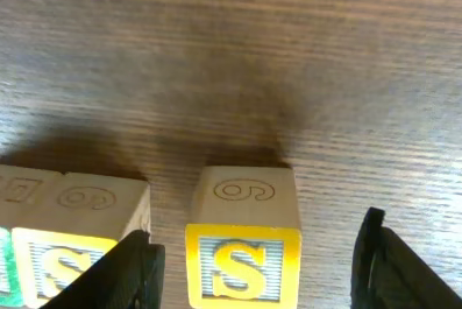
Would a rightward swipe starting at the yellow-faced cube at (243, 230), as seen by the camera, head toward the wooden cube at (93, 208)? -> No
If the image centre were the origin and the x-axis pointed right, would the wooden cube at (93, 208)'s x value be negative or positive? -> Negative
